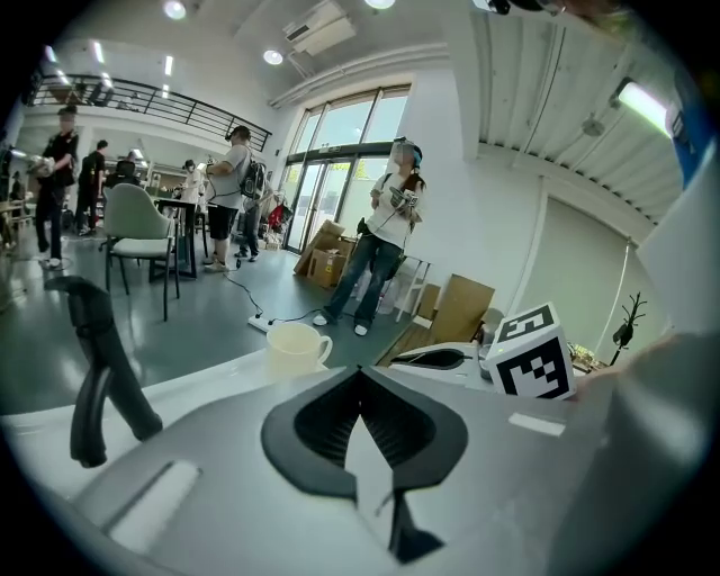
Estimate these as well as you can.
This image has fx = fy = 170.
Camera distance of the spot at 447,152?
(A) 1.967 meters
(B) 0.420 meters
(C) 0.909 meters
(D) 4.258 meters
(A) 1.967 meters
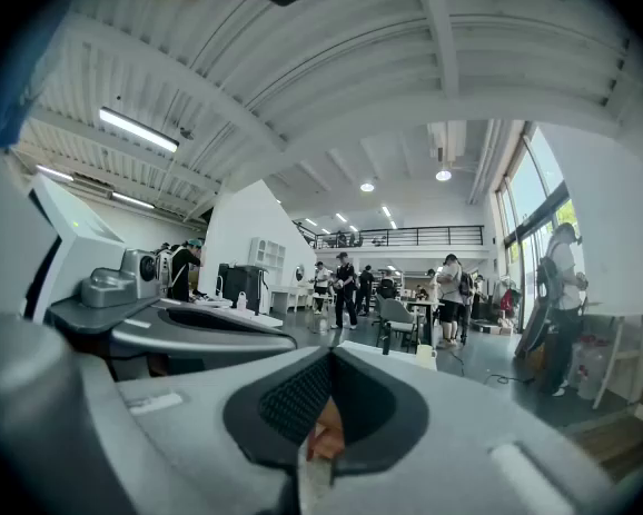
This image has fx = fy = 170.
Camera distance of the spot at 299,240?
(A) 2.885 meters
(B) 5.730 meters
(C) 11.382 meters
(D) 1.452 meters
(B) 5.730 meters
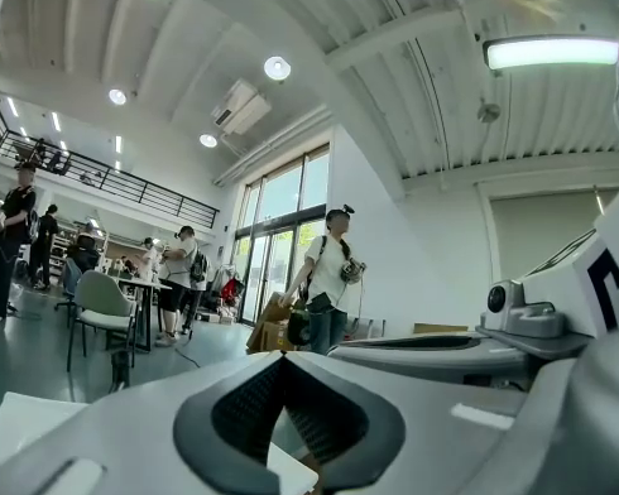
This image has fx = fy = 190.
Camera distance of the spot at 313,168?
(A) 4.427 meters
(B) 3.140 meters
(A) 4.427 meters
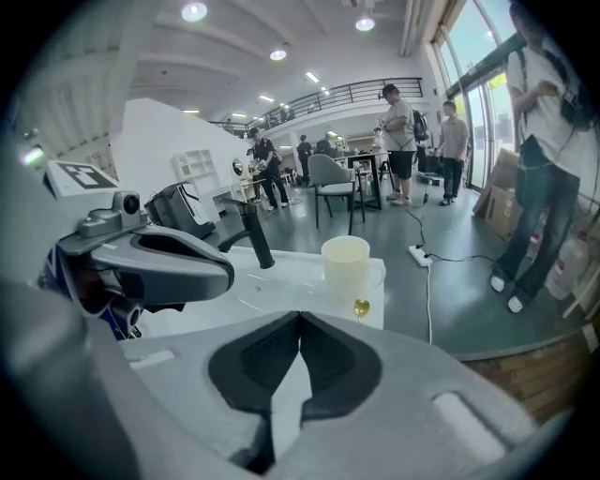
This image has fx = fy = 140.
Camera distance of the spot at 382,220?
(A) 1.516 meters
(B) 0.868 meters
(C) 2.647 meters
(A) 1.516 meters
